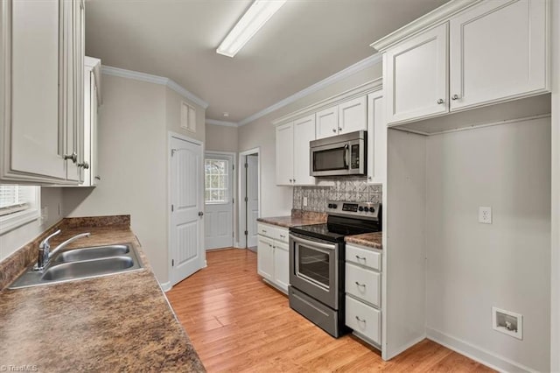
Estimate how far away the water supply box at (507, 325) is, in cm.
192.1
